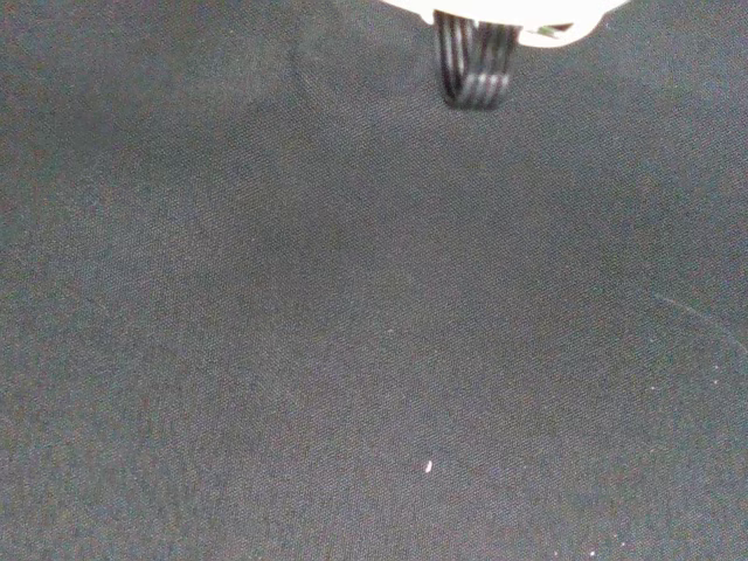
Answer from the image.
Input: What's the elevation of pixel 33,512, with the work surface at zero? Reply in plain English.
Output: It's 0.0 cm up.
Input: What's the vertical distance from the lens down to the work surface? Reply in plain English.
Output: It's 21.0 cm up.
